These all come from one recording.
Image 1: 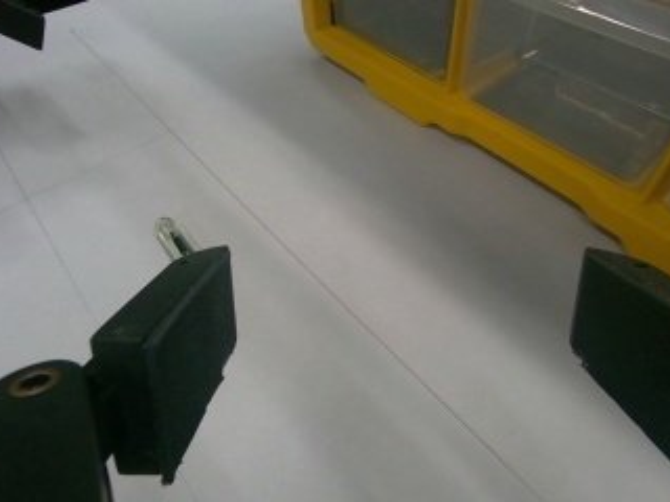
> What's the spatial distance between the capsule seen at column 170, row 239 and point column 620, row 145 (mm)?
approx. 222mm
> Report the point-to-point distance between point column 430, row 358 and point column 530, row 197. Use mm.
approx. 113mm
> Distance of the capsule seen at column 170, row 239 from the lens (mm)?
approx. 239mm
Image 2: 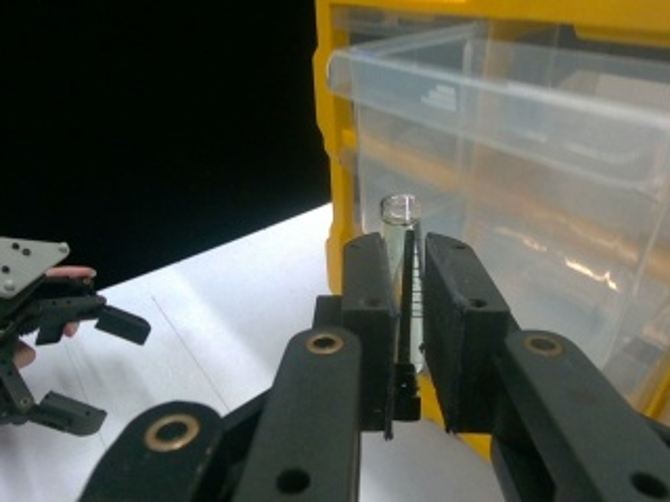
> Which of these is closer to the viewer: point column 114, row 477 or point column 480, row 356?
point column 114, row 477
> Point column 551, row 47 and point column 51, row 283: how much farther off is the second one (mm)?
approx. 173mm
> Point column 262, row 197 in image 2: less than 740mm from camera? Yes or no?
no
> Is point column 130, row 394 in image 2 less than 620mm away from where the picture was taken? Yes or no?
yes
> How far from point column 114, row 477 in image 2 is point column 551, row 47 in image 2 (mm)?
approx. 226mm
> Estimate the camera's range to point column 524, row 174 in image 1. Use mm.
approx. 255mm
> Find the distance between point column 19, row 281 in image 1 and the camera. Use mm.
approx. 237mm
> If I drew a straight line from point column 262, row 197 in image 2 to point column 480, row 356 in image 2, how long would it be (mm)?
approx. 1206mm
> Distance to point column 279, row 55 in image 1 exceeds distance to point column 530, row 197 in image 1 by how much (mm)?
approx. 112mm
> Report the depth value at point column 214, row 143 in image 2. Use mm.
approx. 1112mm
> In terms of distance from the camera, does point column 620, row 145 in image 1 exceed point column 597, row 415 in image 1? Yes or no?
yes
